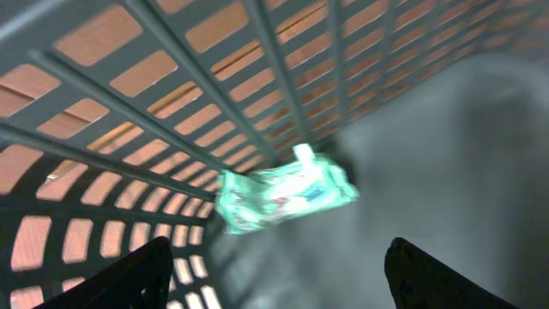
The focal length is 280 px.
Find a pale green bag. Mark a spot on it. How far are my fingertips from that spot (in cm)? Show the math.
Where the fingertips would meet: at (273, 253), depth ≈ 9.5 cm
Pale green bag: at (269, 196), depth ≈ 23.9 cm
Ahead = object depth - fingertip depth = 23.9 - 9.5 = 14.4 cm
Right of the fingertips ≈ -0.5 cm
Down from the fingertips ≈ 0.2 cm
Straight-line distance = sqrt(ahead^2 + right^2 + down^2) = sqrt(14.4^2 + (-0.5)^2 + 0.2^2) = 14.4 cm
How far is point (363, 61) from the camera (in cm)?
18.5
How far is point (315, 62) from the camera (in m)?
0.16
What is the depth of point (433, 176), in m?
0.25
